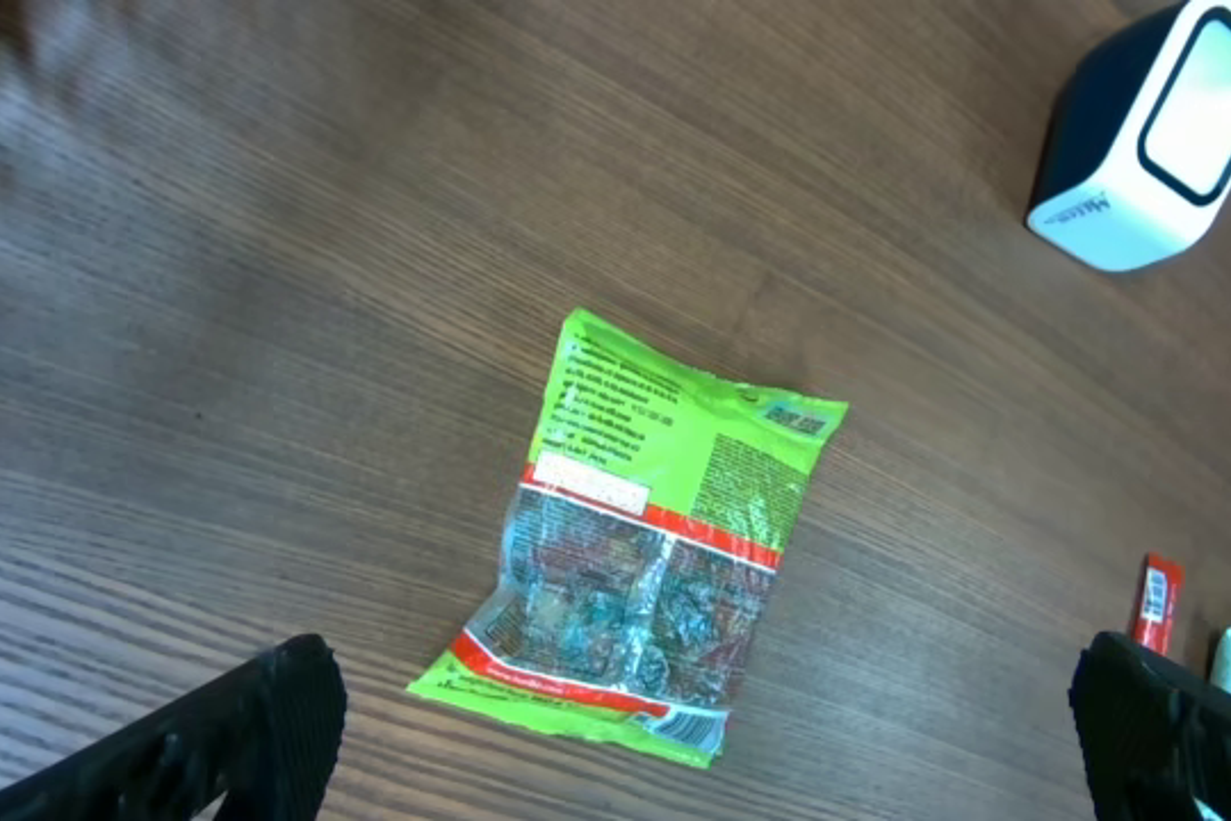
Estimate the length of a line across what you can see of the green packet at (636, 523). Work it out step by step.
True size: about 15.8 cm
Opposite edges: (559, 732), (693, 370)
Size in the image = sqrt((693 - 559)^2 + (732 - 370)^2) = 386 px
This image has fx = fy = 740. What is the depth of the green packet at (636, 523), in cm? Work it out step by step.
Distance from the camera = focal length * true size / size in the image = 740 * 15.8 / 386 = 30.3 cm
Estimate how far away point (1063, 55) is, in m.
0.446
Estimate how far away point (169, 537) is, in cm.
25.6
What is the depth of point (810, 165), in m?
0.369
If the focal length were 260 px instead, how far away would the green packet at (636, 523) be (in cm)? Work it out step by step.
Distance from the camera = focal length * true size / size in the image = 260 * 15.8 / 386 = 10.6 cm
